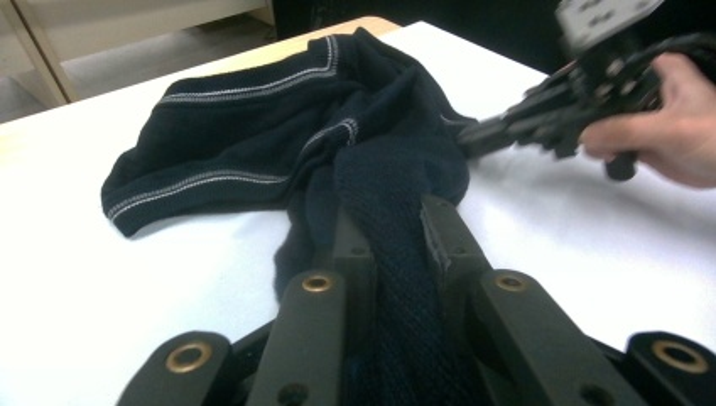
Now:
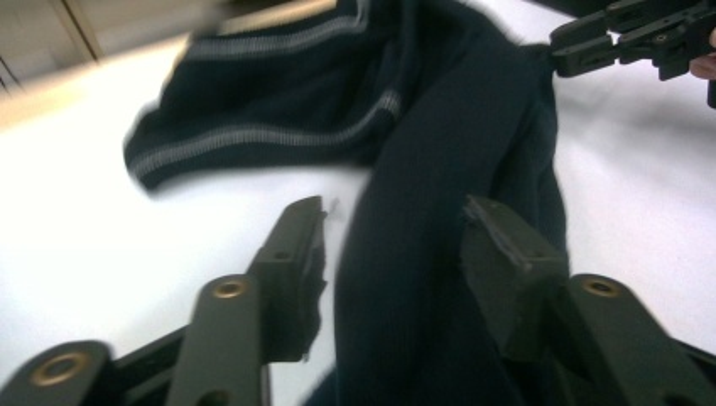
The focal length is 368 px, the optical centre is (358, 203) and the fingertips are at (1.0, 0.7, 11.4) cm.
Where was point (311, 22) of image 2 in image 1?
[285, 65]
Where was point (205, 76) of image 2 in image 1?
[182, 118]
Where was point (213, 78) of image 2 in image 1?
[190, 120]
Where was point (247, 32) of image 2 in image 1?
[222, 75]
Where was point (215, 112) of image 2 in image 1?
[191, 156]
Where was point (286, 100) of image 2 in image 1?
[259, 140]
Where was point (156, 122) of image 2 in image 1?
[135, 168]
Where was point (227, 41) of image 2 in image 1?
[203, 82]
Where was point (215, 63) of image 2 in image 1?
[191, 104]
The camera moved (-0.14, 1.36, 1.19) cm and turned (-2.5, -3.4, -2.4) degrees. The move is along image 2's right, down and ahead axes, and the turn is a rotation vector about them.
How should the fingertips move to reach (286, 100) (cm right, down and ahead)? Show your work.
Match in image 1: (259, 140)
Lens distortion: small
Corrected for the turn = (259, 140) rotated by (2.5, 3.4, 2.4) degrees = (284, 121)
Disparity in y = 121 - 100 = 21 px
Pixels from centre = 121 - 203 = -82 px
Depth = (focal length * move down - pixels from centre * move ahead) / disparity = (368 * 1.36 - (-82) * 1.19) / 21 = (500.48 - (-97.58)) / 21 = 598.06 / 21 = 28.5 cm
Right of the camera = (x - centre x) * depth / focal length = (286 - 358) * 28.5 / 368 = -5.6 cm
Down from the camera = (y - centre y) * depth / focal length = (100 - 203) * 28.5 / 368 = -8.0 cm
Offset = (right, down, depth) - fingertips = (-5.6, -8.0, 28.5) - (1.0, 0.7, 11.4) = (-6.6, -8.7, 17.1) cm
Would closing now pinch that exact spot? no
